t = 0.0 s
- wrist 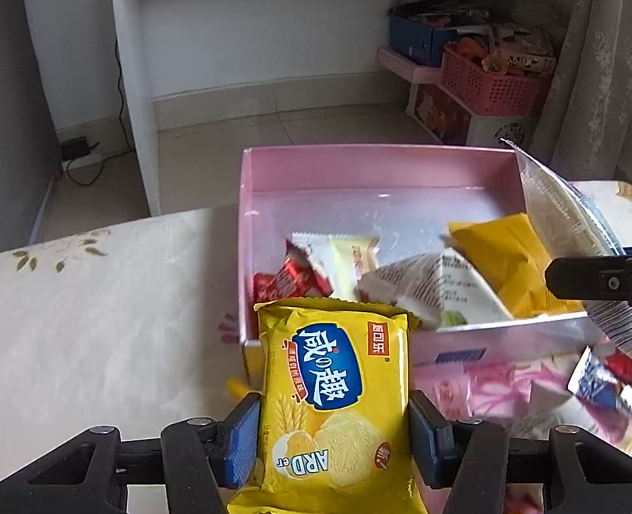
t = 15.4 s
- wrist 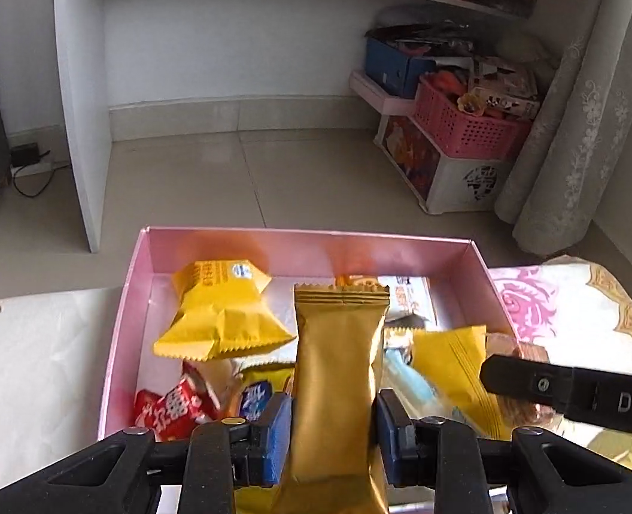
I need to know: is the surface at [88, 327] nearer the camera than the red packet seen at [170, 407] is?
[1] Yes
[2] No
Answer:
[2] No
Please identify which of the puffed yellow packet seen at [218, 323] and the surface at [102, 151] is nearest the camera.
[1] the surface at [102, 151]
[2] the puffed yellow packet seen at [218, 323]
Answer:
[2] the puffed yellow packet seen at [218, 323]
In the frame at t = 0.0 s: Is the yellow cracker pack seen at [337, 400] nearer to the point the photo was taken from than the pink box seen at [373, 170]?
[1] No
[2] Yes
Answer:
[2] Yes
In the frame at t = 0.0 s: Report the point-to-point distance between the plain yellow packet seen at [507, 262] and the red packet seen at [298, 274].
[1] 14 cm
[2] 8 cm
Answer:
[1] 14 cm
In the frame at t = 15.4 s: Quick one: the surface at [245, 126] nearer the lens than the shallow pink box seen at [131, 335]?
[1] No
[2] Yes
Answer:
[1] No
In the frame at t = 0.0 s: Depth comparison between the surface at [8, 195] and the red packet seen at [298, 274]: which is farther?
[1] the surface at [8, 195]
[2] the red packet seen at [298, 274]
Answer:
[1] the surface at [8, 195]
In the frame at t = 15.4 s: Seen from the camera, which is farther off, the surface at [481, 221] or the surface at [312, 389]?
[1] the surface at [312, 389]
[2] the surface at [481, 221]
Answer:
[2] the surface at [481, 221]
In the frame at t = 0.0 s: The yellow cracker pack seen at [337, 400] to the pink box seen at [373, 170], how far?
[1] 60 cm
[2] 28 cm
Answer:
[2] 28 cm
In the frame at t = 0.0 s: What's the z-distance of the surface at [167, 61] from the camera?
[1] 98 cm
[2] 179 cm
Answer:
[1] 98 cm
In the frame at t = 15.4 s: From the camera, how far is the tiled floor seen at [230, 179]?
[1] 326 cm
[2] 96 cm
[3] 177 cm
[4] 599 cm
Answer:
[2] 96 cm
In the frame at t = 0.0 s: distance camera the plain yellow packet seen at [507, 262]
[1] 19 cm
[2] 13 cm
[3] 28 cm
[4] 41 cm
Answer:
[3] 28 cm
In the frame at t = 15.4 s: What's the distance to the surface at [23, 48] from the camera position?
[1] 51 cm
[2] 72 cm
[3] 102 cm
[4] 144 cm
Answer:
[2] 72 cm
